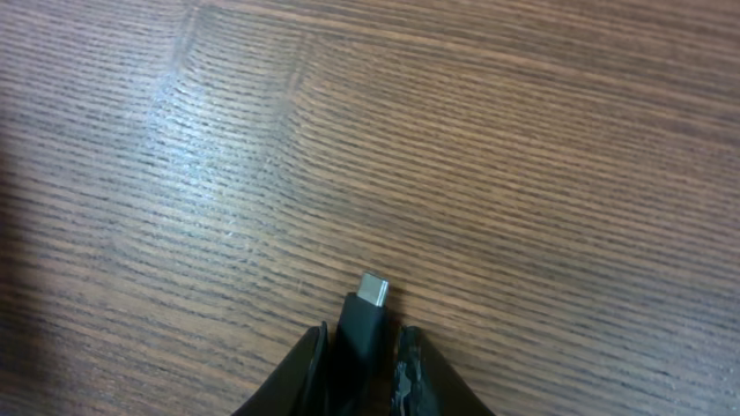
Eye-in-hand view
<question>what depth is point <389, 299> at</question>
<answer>Roughly 0.100 m.</answer>
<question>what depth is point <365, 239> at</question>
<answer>Roughly 0.103 m.</answer>
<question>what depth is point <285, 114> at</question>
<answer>Roughly 0.108 m.</answer>
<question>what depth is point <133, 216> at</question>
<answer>Roughly 0.107 m.</answer>
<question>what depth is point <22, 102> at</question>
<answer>Roughly 0.113 m.</answer>
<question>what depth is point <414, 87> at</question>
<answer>Roughly 0.107 m.</answer>
